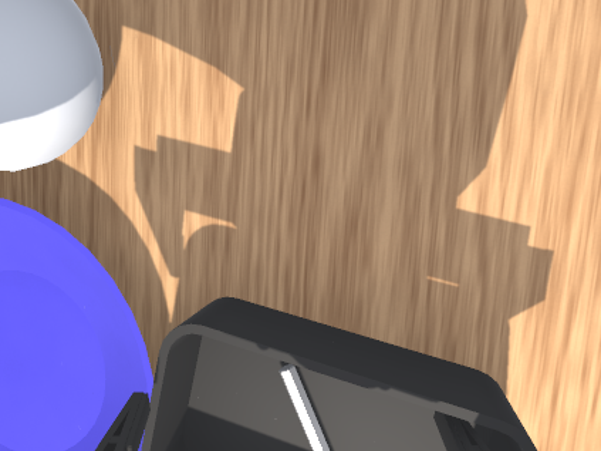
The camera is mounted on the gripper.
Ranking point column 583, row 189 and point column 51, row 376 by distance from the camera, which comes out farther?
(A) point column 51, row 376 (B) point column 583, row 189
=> A
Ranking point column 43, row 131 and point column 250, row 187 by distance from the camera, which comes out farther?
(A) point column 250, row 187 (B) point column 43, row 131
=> A
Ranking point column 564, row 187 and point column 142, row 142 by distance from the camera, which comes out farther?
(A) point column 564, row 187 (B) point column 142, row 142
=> B
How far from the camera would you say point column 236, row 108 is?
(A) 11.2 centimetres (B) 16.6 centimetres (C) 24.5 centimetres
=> B
